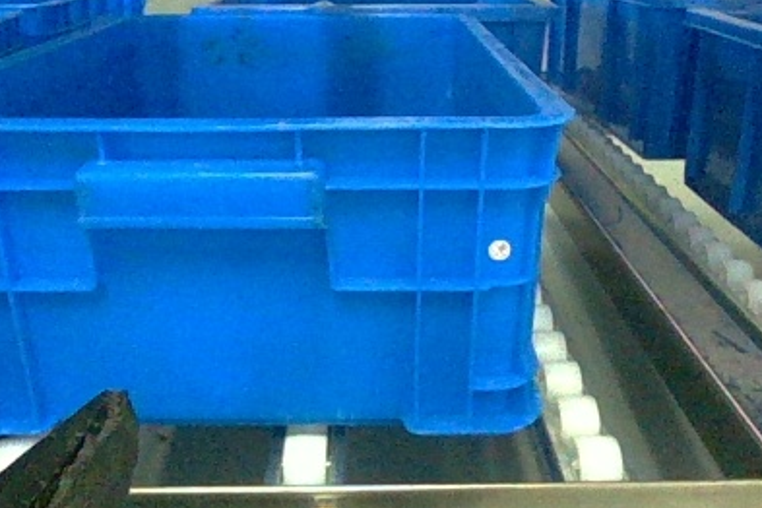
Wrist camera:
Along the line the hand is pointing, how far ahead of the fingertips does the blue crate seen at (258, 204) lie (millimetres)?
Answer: The blue crate seen at (258, 204): 212 millimetres.
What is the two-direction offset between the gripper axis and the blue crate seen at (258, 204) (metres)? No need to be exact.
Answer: Shift 0.06 metres left and 0.08 metres down.
